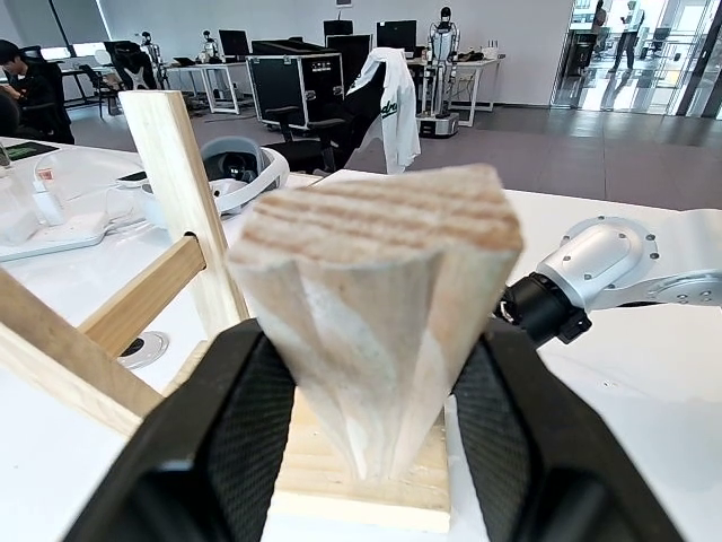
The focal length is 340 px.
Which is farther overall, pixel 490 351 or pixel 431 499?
pixel 431 499

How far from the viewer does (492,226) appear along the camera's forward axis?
6.0 cm

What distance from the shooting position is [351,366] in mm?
75

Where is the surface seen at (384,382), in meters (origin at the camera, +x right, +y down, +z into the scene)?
(0.004, 0.020, 0.078)

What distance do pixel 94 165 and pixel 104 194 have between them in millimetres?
337

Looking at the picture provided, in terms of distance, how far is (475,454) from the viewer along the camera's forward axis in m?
0.073

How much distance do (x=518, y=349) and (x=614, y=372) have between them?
33.5cm

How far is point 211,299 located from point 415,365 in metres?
0.259

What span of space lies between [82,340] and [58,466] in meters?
0.180

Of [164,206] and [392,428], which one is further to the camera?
[164,206]

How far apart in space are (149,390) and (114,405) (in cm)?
2.1

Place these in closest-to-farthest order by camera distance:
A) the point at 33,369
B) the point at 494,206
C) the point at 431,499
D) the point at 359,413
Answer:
the point at 494,206
the point at 359,413
the point at 33,369
the point at 431,499

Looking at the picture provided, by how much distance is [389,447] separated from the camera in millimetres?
109

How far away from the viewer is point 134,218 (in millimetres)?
655

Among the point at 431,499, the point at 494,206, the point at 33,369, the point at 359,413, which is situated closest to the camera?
the point at 494,206

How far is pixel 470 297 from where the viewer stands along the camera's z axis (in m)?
0.063

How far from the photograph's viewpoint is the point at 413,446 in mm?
113

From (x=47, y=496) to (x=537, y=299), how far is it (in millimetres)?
386

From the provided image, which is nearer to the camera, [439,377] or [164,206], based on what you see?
[439,377]

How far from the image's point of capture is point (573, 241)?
0.252 m

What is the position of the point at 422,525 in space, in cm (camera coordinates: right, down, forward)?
(3.4, 14.7, 21.9)

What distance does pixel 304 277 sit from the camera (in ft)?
0.206

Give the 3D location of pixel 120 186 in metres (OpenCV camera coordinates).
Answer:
(-0.574, -0.252, 0.792)
